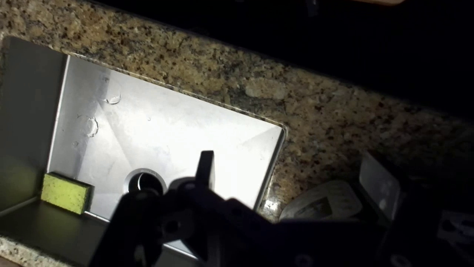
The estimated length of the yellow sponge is 126mm.
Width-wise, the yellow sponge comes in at 79mm.
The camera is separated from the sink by 607mm.
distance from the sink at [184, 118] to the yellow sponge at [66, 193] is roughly 361mm
